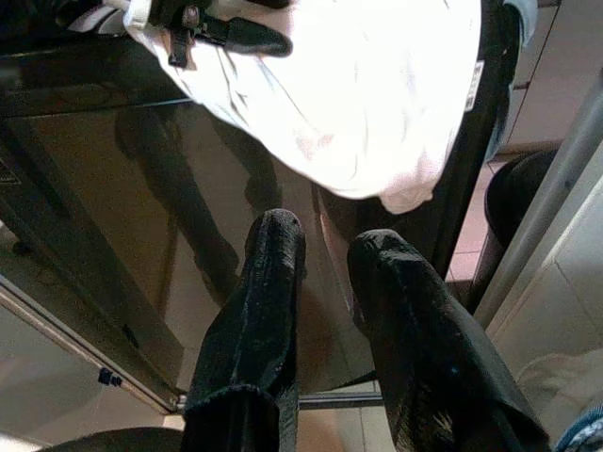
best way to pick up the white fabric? Pinch a loose fold and lift slowly.
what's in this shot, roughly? Two black gripper fingers point at a glossy dark panel with white fabric lying over its top edge, with pale floor tiles and metal bars around it.
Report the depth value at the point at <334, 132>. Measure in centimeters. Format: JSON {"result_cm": 31.2}
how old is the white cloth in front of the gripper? Can't tell its age from a photo.
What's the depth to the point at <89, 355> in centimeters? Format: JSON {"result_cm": 59.7}
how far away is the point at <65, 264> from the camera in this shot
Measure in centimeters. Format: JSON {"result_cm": 51.7}
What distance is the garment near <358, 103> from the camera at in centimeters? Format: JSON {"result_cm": 29.9}
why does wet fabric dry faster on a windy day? Wind carries away the humid air next to the fabric, so water evaporates faster.
